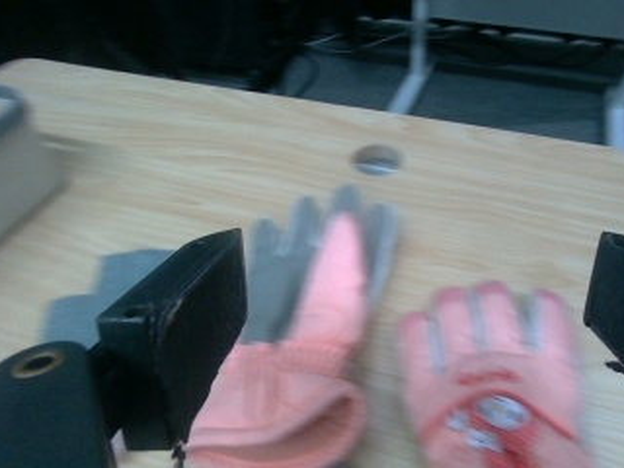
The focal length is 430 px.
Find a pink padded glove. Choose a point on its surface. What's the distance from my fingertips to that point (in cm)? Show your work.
Where the fingertips would meet: pixel (407, 258), depth: about 11.2 cm
Pink padded glove: pixel (490, 392), depth: about 22.3 cm
Forward = object depth - fingertip depth = 22.3 - 11.2 = 11.1 cm
Right of the fingertips: about 5.3 cm
Down from the fingertips: about 7.8 cm
Straight-line distance = sqrt(forward^2 + right^2 + down^2) = sqrt(11.1^2 + 5.3^2 + 7.8^2) = 14.6 cm
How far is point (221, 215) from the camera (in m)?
0.380
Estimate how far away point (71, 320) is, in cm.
30.2
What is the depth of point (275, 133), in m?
0.461
